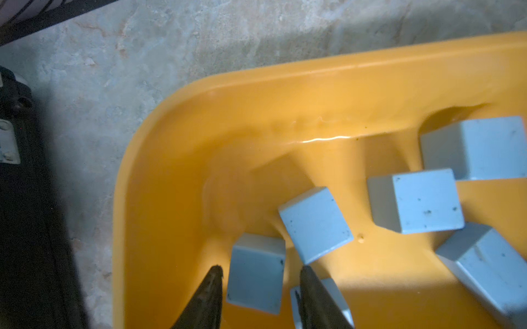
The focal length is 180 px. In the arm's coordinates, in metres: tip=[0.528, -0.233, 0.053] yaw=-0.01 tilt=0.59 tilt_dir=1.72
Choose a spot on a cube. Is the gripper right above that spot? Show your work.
Cube: pixel (256, 274)
Going straight down, the gripper lands at: (261, 266)
Error right in the picture ≈ -0.003 m
Error up in the picture ≈ -0.004 m
Picture right, in the arm's axes = (cos(yaw), sin(yaw)) = (cos(-0.01), sin(-0.01)) = (1.000, -0.010)
Picture up, in the arm's axes = (-sin(yaw), cos(yaw)) = (0.010, 1.000)
Move = error right * picture right + error up * picture up = -0.003 * (1.000, -0.010) + (-0.004) * (0.010, 1.000) = (-0.003, -0.004) m
New position = tip + move = (0.528, -0.233) + (-0.003, -0.004) = (0.525, -0.237) m
Length of the move = sqrt((-0.003)^2 + (-0.004)^2) = 0.005 m
Lined up (within 0.02 m)? 0.005 < 0.02, so yes
